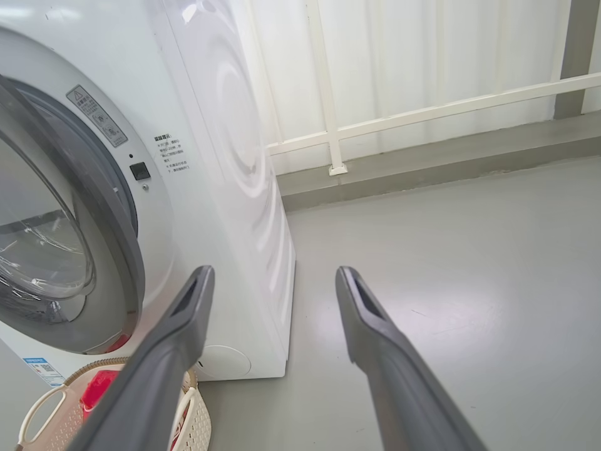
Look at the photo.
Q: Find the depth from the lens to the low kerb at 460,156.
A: Maybe 1201 millimeters.
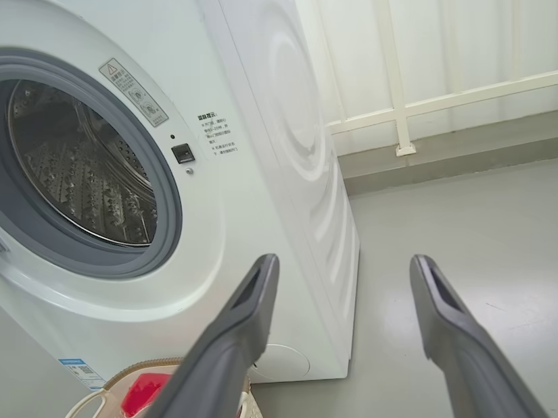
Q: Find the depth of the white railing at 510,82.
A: Maybe 1010 millimeters.
